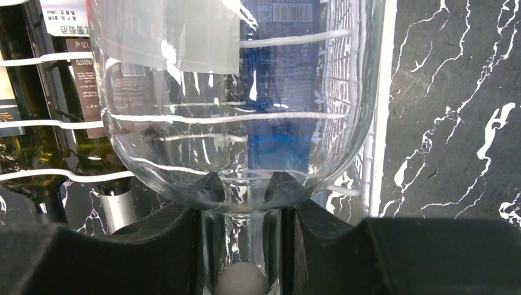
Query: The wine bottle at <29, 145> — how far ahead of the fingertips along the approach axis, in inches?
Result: 3.3
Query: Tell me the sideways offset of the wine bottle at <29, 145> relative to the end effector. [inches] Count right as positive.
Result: -8.3
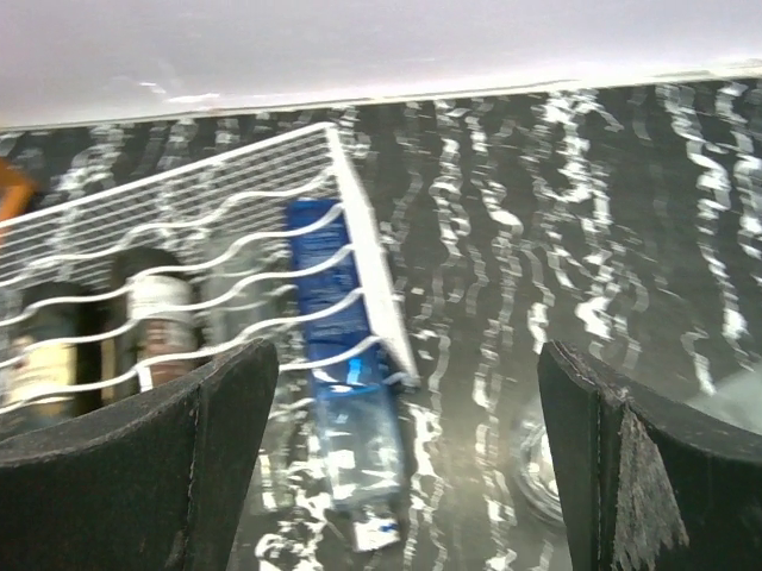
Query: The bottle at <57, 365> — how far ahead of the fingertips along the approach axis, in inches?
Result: 6.4
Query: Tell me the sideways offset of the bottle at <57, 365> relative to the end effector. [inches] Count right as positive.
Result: -12.8
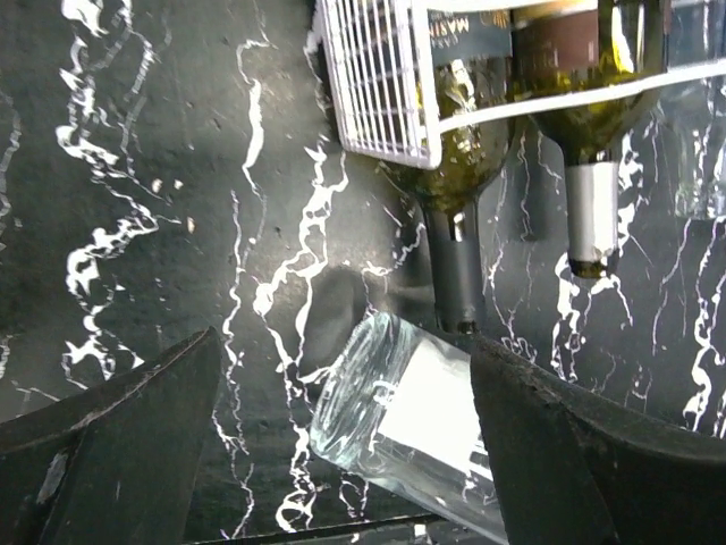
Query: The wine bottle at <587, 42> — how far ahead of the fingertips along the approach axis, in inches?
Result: 6.1
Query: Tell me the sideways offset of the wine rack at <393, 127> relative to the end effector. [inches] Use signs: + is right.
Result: 0.7
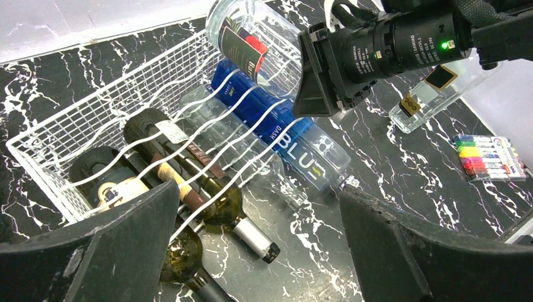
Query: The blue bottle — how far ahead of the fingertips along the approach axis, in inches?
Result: 8.2
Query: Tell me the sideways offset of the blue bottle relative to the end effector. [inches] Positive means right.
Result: 2.9
